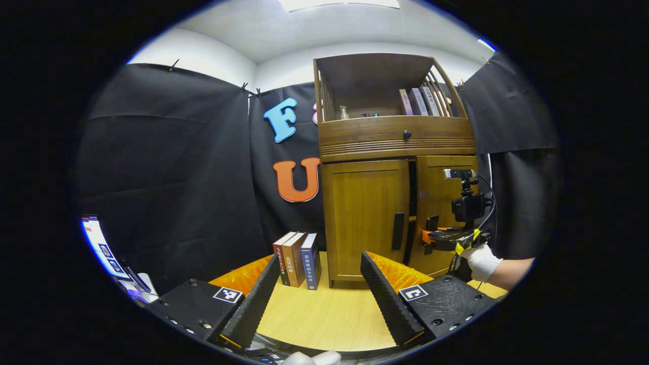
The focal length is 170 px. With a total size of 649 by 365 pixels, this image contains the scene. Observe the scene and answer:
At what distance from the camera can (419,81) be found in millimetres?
563

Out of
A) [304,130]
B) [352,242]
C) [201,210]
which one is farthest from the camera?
[304,130]

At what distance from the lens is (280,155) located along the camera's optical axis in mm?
980

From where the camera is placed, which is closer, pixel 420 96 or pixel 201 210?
pixel 420 96

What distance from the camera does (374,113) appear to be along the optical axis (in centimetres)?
74.9

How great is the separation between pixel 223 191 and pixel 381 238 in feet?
2.594

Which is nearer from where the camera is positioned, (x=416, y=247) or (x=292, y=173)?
(x=416, y=247)

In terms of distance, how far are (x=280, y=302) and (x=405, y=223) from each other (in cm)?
59.8

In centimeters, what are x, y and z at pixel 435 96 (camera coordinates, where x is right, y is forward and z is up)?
(53.6, 51.5, 47.7)

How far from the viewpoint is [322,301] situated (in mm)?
497

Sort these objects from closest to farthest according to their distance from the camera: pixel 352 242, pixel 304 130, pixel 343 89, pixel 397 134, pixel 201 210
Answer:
pixel 397 134 < pixel 352 242 < pixel 201 210 < pixel 343 89 < pixel 304 130

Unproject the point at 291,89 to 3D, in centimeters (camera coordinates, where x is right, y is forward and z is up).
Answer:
(-21.0, 93.5, 74.7)

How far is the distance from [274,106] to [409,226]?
1.091 metres

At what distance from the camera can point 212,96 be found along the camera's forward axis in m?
0.653

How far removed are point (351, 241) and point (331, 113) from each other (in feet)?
2.015

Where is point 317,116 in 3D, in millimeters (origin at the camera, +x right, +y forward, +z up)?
(-14, 488, 252)

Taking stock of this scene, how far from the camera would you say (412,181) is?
0.445 metres

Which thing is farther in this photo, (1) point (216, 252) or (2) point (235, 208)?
(2) point (235, 208)

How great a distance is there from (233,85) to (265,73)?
0.495 m

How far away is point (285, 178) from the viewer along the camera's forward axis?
98.2cm

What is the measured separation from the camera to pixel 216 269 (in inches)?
24.49

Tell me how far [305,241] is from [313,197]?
0.419m

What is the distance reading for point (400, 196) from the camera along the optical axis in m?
0.444
